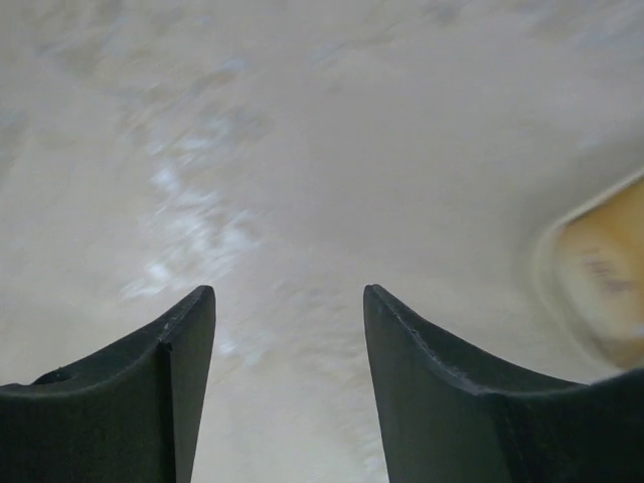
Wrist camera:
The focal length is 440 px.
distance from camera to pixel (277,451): 0.30m
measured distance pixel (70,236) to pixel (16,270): 0.05m
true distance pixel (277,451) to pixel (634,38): 0.37m
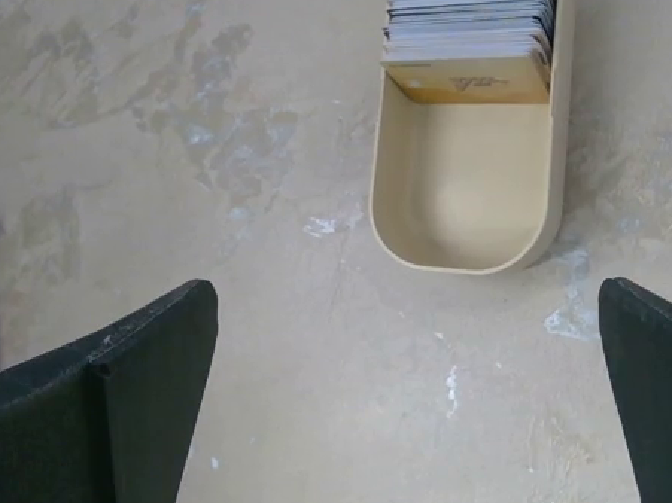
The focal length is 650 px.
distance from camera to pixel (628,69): 0.33m
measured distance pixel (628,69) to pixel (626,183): 0.06m
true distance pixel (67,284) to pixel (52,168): 0.10m
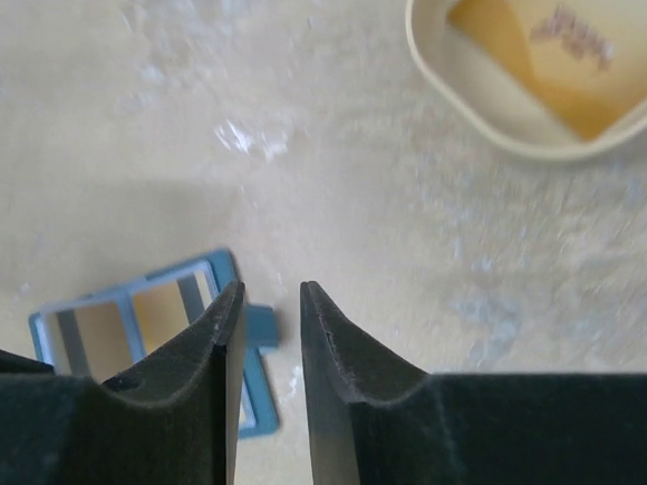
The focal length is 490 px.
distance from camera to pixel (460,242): 0.23m
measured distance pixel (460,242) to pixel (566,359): 0.07m
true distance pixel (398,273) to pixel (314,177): 0.07m
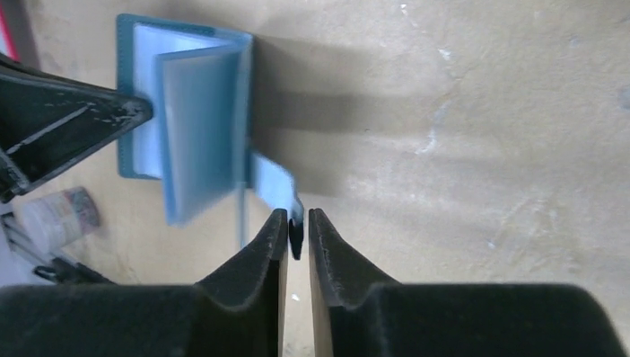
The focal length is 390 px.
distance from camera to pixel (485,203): 0.18m
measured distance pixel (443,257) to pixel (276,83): 0.13m
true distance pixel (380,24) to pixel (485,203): 0.09m
